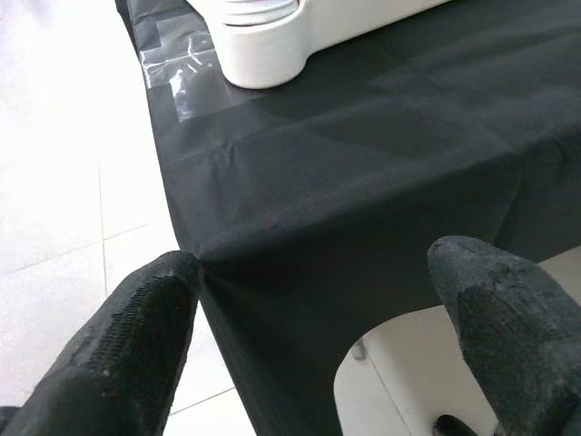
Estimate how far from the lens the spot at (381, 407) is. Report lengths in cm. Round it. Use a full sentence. Measured from the camera, the spot at (381, 407) is 76cm away.
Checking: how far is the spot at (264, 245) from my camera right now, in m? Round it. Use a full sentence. The distance from the camera to the spot at (264, 245) is 0.17m.
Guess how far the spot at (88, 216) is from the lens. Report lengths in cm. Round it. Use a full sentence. Seen from the camera, the spot at (88, 216) lies at a depth of 115cm.
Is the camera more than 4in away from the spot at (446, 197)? yes
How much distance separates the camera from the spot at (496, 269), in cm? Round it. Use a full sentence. From the viewpoint of this photo, the spot at (496, 269) is 7cm away.
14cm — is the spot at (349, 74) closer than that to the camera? no
